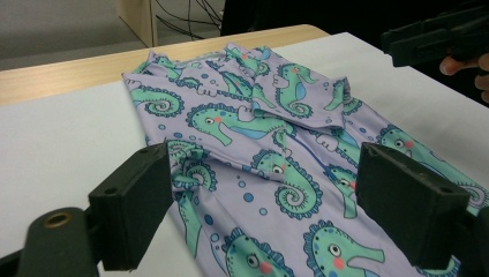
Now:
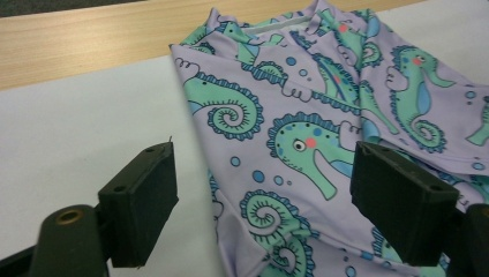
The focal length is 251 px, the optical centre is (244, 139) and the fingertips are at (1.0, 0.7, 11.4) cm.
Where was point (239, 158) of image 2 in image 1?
[164, 125]
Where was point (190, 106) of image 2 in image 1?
[134, 103]
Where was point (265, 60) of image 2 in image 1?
[186, 76]
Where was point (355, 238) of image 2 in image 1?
[239, 159]
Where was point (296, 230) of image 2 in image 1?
[194, 149]
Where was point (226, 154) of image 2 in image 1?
[156, 124]
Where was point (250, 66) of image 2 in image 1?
[175, 79]
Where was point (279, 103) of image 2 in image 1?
[195, 98]
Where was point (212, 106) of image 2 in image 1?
[148, 102]
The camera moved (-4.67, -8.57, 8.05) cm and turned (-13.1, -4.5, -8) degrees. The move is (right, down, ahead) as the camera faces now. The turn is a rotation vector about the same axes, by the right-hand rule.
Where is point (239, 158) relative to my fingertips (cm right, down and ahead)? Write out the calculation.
Match in image 1: (164, 125)
Lens distortion: small
Without the rotation = (164, 125) rotated by (13.1, 4.5, 8) degrees = (189, 57)
Parallax in y = 57 - 158 = -101 px
Pixels from centre = 57 - 139 = -82 px
Depth = (focal length * move down - pixels from centre * move ahead) / parallax = (251 * (-8.57) - (-82) * 8.05) / (-101) = (-2151.07 - (-660.1)) / (-101) = -1490.97 / (-101) = 14.8 cm
Right of the camera = (x - centre x) * depth / focal length = (239 - 244) * 14.8 / 251 = -0.3 cm
Down from the camera = (y - centre y) * depth / focal length = (158 - 139) * 14.8 / 251 = 1.1 cm
Offset = (right, down, depth) - fingertips = (-0.3, 1.1, 14.8) - (1.0, 0.7, 11.4) = (-1.3, 0.4, 3.4) cm
Between the fingers? no
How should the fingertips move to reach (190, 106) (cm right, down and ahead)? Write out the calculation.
Match in image 1: (134, 103)
Lens distortion: small
Without the rotation = (134, 103) rotated by (13.1, 4.5, 8) degrees = (161, 29)
Parallax in y = 29 - 106 = -77 px
Pixels from centre = 29 - 139 = -110 px
Depth = (focal length * move down - pixels from centre * move ahead) / parallax = (251 * (-8.57) - (-110) * 8.05) / (-77) = (-2151.07 - (-885.5)) / (-77) = -1265.57 / (-77) = 16.4 cm
Right of the camera = (x - centre x) * depth / focal length = (190 - 244) * 16.4 / 251 = -3.5 cm
Down from the camera = (y - centre y) * depth / focal length = (106 - 139) * 16.4 / 251 = -2.2 cm
Offset = (right, down, depth) - fingertips = (-3.5, -2.2, 16.4) - (1.0, 0.7, 11.4) = (-4.5, -2.9, 5.0) cm
Between the fingers? no
